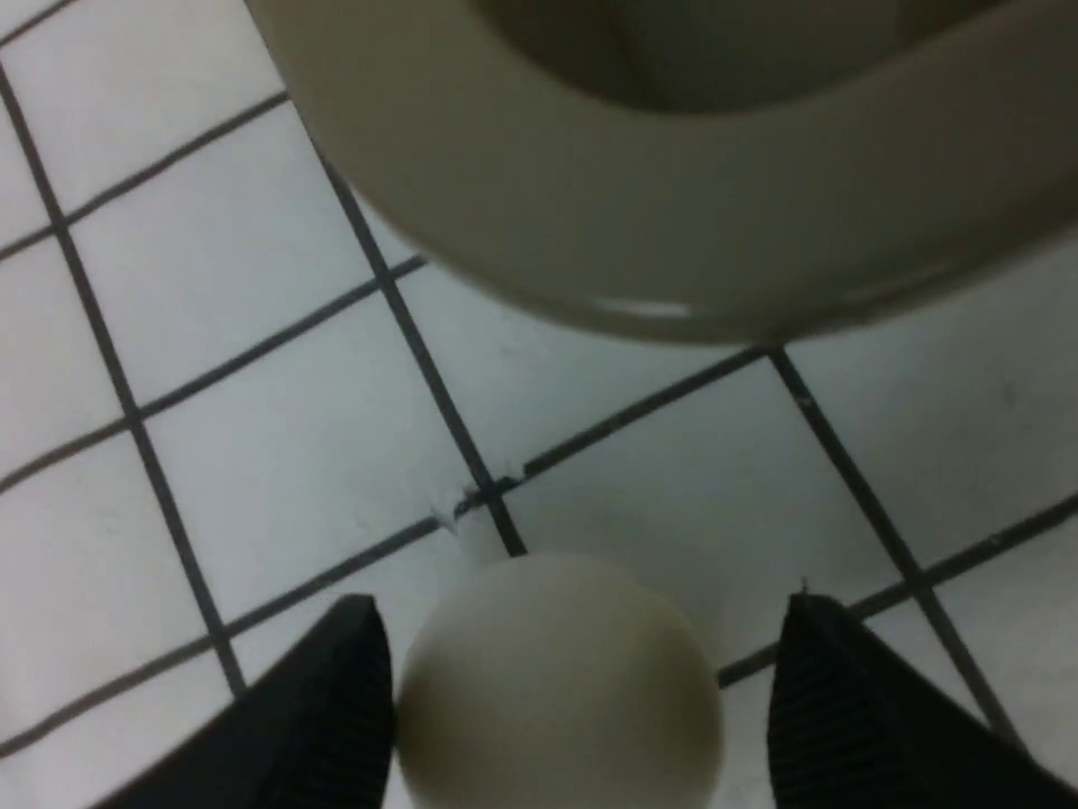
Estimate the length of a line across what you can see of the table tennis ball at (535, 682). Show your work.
True size: about 3.6 cm
Endpoints: (403, 682), (714, 682)
Size in the image = 714 - 403 = 311 px
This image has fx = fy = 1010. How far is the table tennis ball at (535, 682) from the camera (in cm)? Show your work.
Depth = focal length * true size / size in the image = 1010 * 3.6 / 311 = 11.7 cm
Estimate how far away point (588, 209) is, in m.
0.061
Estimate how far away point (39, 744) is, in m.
0.160
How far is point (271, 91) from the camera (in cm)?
17.4
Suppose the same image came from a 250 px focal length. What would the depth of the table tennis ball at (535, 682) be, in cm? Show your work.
Depth = focal length * true size / size in the image = 250 * 3.6 / 311 = 2.9 cm
